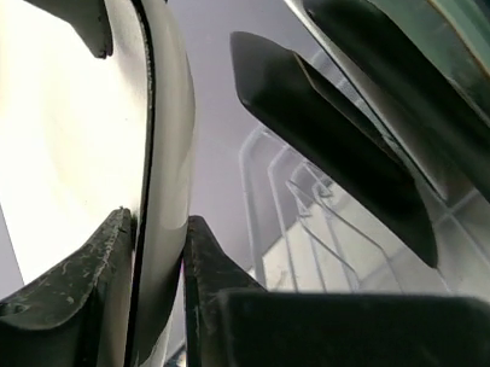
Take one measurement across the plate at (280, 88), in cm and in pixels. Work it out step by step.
Physical size ≈ 18.8 cm
Edge pixels: (231, 46), (428, 215)
Size in the image = sqrt((428 - 231)^2 + (215 - 46)^2) = 260 px
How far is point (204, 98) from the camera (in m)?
0.515
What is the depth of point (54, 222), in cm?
22.7
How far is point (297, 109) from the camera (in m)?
0.294
